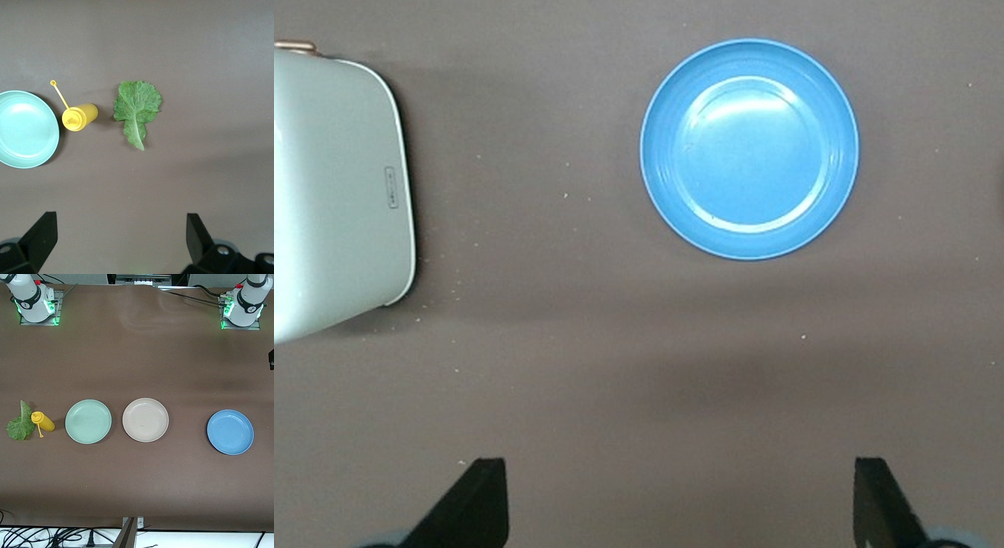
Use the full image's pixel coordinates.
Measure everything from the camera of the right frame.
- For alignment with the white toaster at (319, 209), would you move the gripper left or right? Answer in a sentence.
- Horizontally, the white toaster at (319, 209) is offset from the gripper to the left.
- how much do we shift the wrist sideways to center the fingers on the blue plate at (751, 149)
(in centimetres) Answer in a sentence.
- Centering the tool tip on the blue plate at (751, 149) calls for a sideways translation of 3.8 cm right.
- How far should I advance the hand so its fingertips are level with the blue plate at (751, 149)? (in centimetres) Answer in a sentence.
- Only counting the approach direction, the blue plate at (751, 149) is forward of the fingertip plane by 39.8 cm.
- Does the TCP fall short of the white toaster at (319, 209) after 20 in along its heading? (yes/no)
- No
